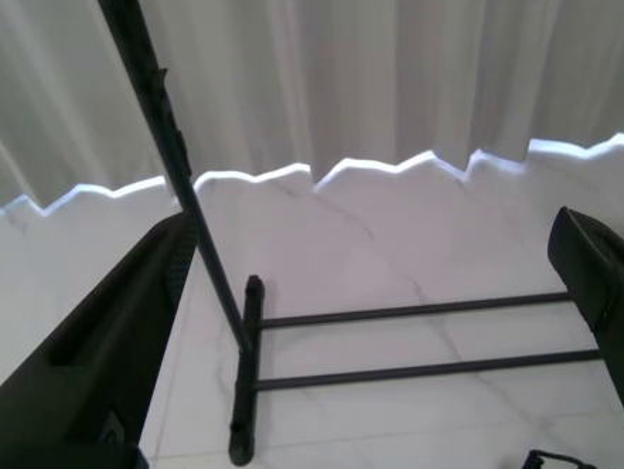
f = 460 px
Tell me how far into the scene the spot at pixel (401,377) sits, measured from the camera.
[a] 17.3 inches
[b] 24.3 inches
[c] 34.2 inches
c
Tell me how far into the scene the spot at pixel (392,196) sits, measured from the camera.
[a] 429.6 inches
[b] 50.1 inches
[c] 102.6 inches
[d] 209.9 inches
b
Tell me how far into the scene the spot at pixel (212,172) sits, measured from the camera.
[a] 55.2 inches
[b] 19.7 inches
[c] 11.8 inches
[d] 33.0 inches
a
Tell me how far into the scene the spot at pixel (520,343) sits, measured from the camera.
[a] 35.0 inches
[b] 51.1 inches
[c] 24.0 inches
a
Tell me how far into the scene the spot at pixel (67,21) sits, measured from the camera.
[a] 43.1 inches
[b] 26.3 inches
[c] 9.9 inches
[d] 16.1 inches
a
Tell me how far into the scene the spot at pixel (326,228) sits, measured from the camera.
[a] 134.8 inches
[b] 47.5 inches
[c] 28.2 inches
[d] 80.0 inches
b
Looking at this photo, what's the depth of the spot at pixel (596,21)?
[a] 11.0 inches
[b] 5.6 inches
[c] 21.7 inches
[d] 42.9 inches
d
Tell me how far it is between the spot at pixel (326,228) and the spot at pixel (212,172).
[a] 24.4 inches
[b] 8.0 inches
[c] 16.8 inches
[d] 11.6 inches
c
